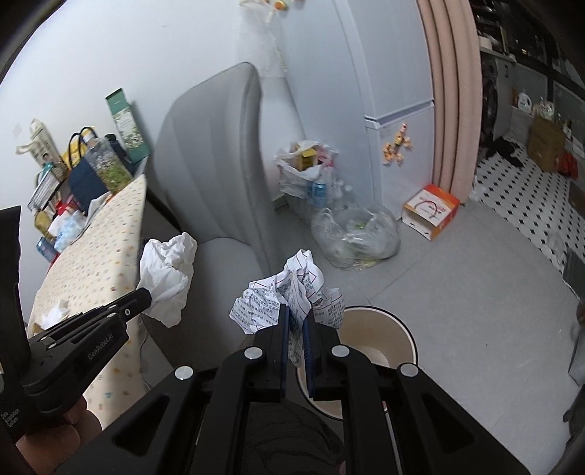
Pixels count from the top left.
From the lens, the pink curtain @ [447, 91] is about 64.1 centimeters away.
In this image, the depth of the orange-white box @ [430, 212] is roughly 92.1 centimeters.
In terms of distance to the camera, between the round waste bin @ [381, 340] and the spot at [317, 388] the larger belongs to the round waste bin @ [381, 340].
